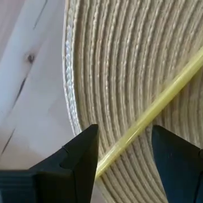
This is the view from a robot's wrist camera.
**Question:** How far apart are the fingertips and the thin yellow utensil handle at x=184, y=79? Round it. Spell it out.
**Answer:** Four centimetres

